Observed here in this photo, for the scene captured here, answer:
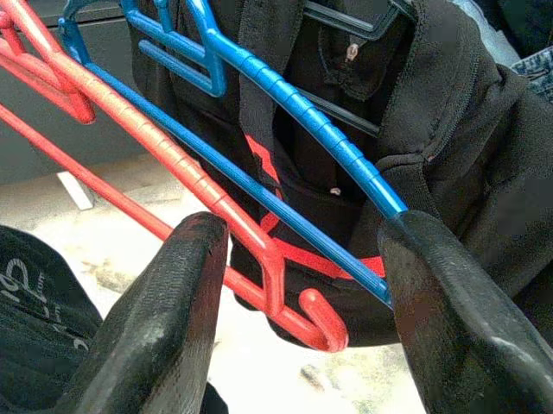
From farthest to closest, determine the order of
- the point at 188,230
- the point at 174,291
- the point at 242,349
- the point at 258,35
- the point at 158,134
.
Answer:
1. the point at 242,349
2. the point at 258,35
3. the point at 158,134
4. the point at 188,230
5. the point at 174,291

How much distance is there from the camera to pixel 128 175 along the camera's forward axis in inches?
39.80

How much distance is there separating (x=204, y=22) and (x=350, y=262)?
5.09 inches

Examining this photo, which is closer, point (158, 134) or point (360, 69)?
point (158, 134)

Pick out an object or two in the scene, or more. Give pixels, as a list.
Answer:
- empty blue hanger [285, 96]
- empty red hanger [183, 166]

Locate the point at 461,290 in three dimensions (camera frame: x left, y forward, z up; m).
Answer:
(-0.033, 0.061, -0.015)

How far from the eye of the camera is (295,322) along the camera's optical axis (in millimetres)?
168

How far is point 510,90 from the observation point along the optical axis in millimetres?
158

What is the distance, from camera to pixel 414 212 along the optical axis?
9.1 centimetres

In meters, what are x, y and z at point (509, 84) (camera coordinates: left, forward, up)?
(-0.108, 0.159, 0.056)

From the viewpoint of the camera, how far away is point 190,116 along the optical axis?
0.280 meters

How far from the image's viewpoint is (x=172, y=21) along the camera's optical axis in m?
0.195

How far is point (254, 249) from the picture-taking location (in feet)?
0.488

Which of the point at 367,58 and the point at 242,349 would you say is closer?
the point at 367,58

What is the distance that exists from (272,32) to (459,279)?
0.548 feet

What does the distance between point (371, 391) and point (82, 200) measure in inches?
35.41

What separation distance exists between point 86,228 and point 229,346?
0.518 meters

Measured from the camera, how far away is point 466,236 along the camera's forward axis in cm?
21.5
